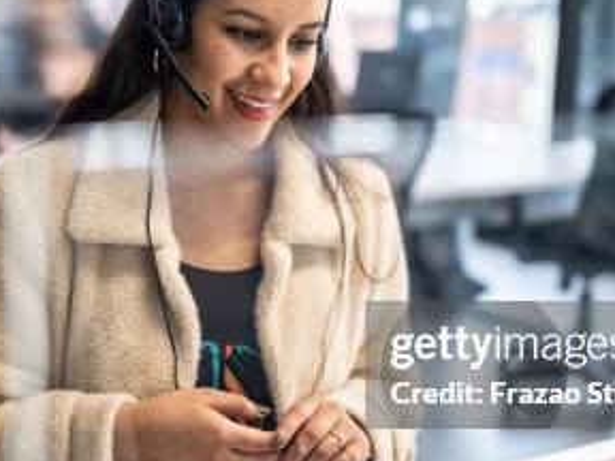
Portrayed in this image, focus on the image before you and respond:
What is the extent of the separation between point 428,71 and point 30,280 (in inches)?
119

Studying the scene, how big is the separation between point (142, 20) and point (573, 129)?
2.90 m

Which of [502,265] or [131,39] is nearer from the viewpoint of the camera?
[131,39]

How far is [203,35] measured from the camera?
1.06 meters

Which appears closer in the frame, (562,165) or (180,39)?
(180,39)

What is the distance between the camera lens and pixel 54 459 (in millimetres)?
1068

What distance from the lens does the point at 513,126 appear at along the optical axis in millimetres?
4092

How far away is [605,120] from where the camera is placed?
329 centimetres

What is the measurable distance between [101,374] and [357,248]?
0.96 feet

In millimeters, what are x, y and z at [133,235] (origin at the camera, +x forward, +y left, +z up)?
(1092, 162, -5)

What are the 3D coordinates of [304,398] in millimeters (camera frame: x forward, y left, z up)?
(1116, 3, -158)

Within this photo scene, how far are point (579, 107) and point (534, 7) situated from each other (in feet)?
1.59

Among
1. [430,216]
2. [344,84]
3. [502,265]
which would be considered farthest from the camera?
[430,216]

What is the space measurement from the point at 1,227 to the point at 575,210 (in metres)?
2.29

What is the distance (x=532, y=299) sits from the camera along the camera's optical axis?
1229mm

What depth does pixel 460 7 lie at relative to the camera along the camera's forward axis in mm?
4495

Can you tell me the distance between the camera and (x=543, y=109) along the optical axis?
4.07 metres

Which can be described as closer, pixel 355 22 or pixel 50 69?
pixel 355 22

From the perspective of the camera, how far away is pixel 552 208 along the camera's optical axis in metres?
3.00

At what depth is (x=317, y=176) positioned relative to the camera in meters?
1.22

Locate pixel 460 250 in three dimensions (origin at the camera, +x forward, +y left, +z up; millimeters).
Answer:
(2516, -321, -43)

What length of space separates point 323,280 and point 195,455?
0.79ft

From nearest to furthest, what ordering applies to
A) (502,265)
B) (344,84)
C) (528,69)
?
(344,84), (502,265), (528,69)
